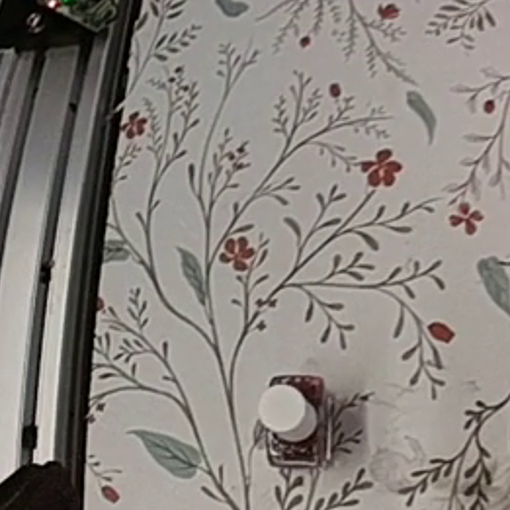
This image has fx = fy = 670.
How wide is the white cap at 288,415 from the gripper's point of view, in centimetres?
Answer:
1.9 centimetres
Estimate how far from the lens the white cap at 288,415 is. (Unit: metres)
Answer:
0.198 metres
